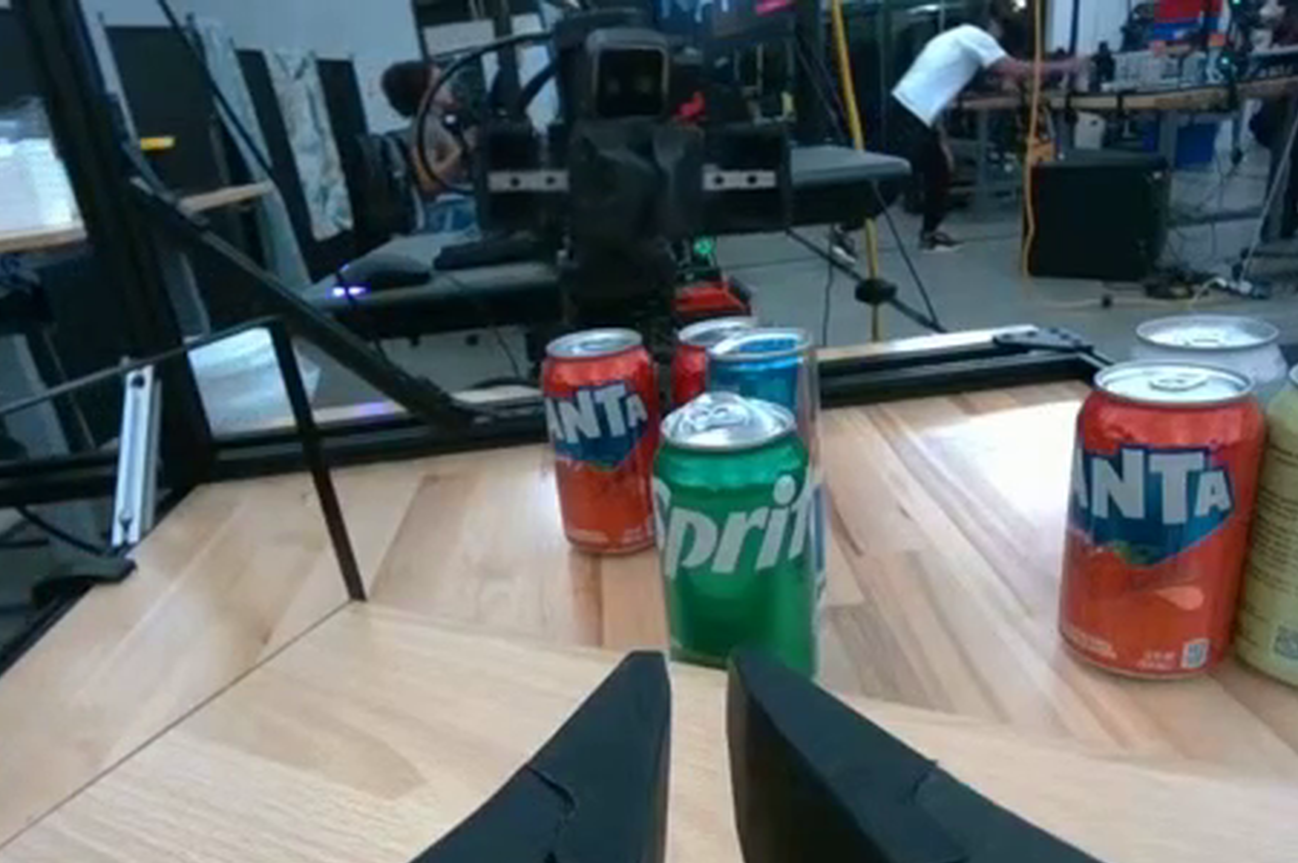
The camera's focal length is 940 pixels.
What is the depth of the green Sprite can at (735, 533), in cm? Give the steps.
Real size ≈ 6.4 cm
Edge pixels: (657, 533), (821, 533)
Size in the image = 821 − 657 = 164 px
Distance from the camera = focal length × real size ÷ size in the image = 940 × 6.4 ÷ 164 = 36.7 cm
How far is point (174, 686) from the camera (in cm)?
47.8
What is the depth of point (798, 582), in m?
0.36
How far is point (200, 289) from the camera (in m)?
0.73
